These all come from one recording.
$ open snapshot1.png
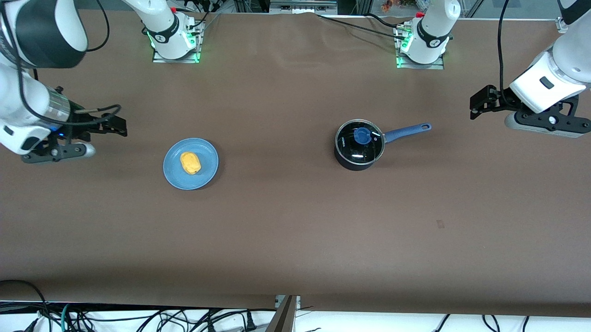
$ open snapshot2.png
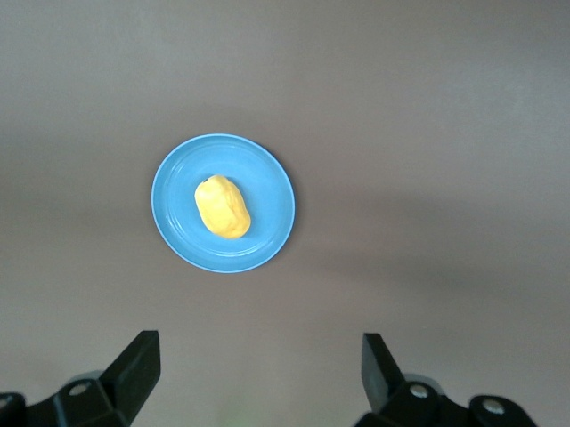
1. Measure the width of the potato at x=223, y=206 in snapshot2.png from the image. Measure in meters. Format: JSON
{"estimate_m": 0.060}
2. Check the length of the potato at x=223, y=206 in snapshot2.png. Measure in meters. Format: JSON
{"estimate_m": 0.086}
